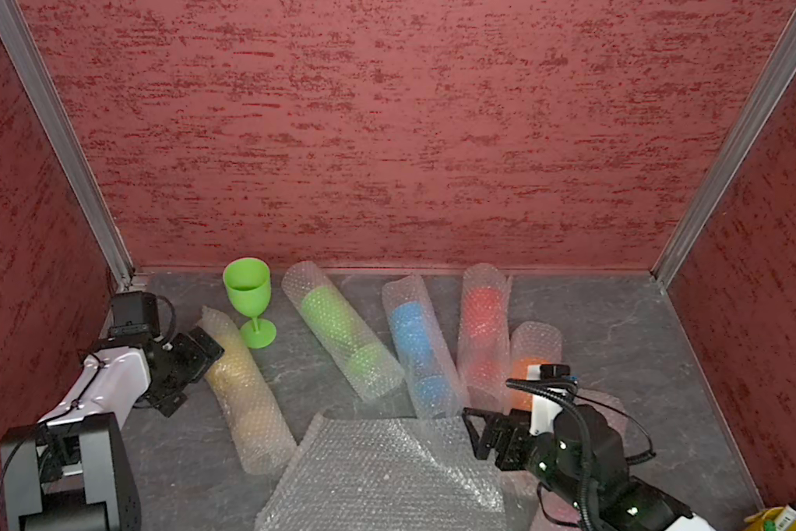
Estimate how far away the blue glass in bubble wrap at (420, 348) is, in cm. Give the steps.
Endpoints: (394, 358), (447, 338)
Actual size ~ 10.4 cm
Apparent size = sqrt((447 - 394)**2 + (358 - 338)**2) = 57 px
Focal length ~ 560 px
Distance from the camera = focal length * actual size / apparent size = 560 * 10.4 / 57 = 102.2 cm
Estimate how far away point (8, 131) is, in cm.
87.5
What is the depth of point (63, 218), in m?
1.04
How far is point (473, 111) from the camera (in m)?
0.96
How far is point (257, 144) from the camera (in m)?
1.01
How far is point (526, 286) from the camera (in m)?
1.21
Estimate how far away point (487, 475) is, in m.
0.91
